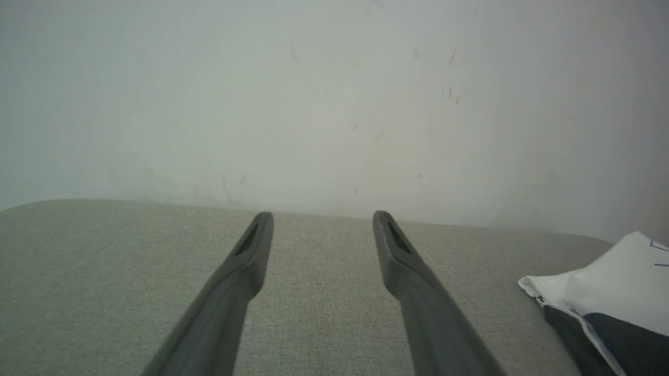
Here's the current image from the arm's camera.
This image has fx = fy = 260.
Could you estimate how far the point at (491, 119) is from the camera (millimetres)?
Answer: Approximately 486 mm
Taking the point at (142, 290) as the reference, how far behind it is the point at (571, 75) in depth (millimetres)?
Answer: Approximately 229 mm
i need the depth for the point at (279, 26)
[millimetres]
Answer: Approximately 396 mm
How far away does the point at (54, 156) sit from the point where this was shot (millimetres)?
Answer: Approximately 470 mm
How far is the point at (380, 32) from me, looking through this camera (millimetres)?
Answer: Approximately 408 mm
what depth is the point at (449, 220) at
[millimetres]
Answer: Approximately 586 mm
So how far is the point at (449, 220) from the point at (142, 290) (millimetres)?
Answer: Approximately 566 mm
